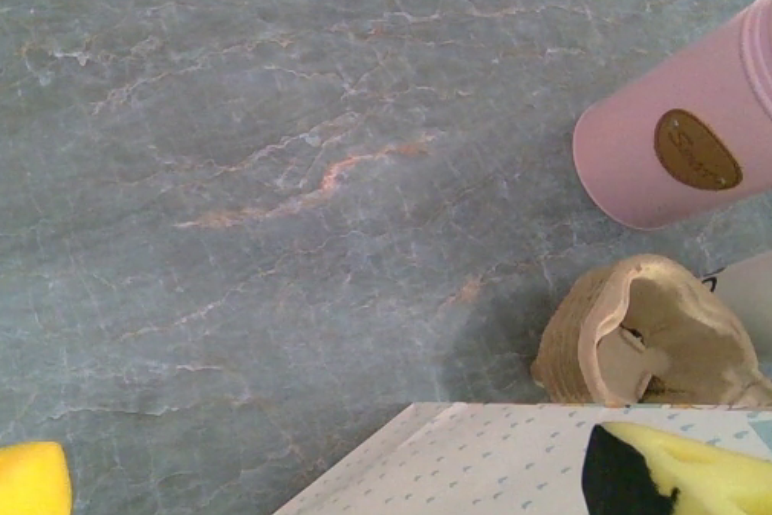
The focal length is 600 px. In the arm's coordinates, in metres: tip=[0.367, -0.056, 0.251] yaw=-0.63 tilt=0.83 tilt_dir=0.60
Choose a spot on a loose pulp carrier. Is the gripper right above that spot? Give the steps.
Loose pulp carrier: at (645, 338)
Spot straight below the gripper: (173, 437)
Gap right in the image ≈ 0.273 m
Gap up in the image ≈ 0.054 m
Image right, in the arm's axes = (cos(yaw), sin(yaw)) = (cos(-0.63), sin(-0.63)) = (0.808, -0.589)
Image up, in the arm's axes = (-sin(yaw), cos(yaw)) = (0.589, 0.808)
Move = gap right × image right + gap up × image up = 0.273 × (0.808, -0.589) + 0.054 × (0.589, 0.808) = (0.252, -0.117) m
Goal = tip + move = (0.367, -0.056) + (0.252, -0.117) = (0.619, -0.173) m
Length of the move = √(0.252² + (-0.117)²) = 0.278 m
Lined up (within 0.02 m)? 0.278 ≥ 0.02, so no
